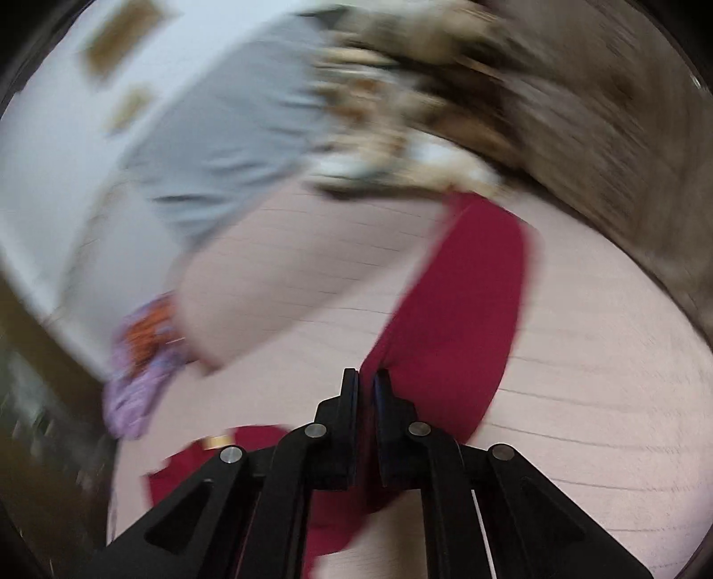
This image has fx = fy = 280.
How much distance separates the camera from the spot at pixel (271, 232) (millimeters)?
444
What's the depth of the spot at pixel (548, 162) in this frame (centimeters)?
27.3
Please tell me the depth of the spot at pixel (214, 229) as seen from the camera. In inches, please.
20.3
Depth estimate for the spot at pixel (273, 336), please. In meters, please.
0.479
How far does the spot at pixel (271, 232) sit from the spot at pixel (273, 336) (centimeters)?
18.5
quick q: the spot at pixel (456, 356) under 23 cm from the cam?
yes
